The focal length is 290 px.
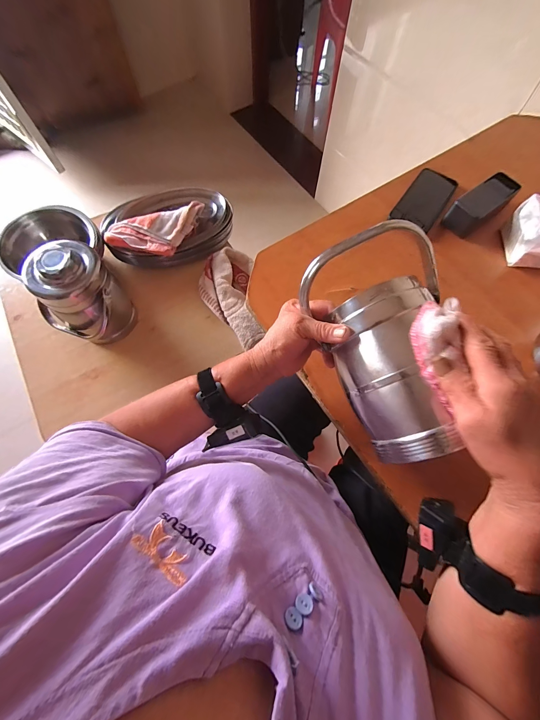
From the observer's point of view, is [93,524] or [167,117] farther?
[167,117]

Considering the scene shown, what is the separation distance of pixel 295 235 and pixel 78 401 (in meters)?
0.58

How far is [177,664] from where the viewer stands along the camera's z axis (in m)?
0.15

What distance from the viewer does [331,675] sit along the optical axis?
7.28 inches

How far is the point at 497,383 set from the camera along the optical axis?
0.810 ft

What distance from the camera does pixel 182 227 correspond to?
695 mm

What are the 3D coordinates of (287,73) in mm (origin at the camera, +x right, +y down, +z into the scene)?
(110, -1781, 1797)

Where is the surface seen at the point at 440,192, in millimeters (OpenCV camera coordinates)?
(334, -329, 568)

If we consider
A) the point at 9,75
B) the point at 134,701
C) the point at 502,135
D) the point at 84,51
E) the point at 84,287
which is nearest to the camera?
the point at 134,701

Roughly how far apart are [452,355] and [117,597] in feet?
1.05

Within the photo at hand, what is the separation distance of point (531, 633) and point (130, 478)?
1.203ft

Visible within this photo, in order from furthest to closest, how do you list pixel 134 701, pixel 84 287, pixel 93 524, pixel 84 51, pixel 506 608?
1. pixel 84 51
2. pixel 84 287
3. pixel 506 608
4. pixel 93 524
5. pixel 134 701

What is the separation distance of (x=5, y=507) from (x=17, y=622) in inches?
2.95

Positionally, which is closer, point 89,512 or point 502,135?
point 89,512

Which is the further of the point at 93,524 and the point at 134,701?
the point at 93,524

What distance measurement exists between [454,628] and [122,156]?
207.3cm

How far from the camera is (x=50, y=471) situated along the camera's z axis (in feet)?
0.76

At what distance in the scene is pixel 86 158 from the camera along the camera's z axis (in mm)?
1484

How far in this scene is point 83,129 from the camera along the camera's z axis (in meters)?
1.47

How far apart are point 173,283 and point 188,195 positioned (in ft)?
0.84

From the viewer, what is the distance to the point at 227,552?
201 mm

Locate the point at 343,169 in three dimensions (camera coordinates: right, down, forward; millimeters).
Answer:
(309, -800, 1216)

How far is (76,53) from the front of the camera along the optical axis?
4.209ft
